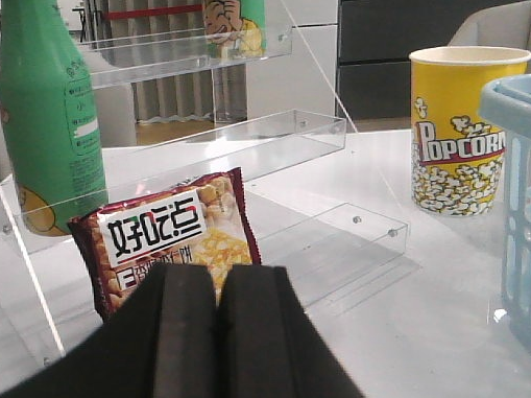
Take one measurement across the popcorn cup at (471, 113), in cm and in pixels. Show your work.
Physical span ≈ 19.6 cm
Opposite edges: (471, 46), (471, 214)
Apparent span = 214 - 46 = 168 px
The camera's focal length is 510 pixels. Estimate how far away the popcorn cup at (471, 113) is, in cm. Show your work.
Depth = focal length * physical span / apparent span = 510 * 19.6 / 168 = 59.5 cm
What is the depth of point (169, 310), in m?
0.094
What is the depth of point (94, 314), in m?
0.458
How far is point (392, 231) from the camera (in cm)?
52.1
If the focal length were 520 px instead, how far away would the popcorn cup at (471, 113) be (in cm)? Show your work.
Depth = focal length * physical span / apparent span = 520 * 19.6 / 168 = 60.7 cm
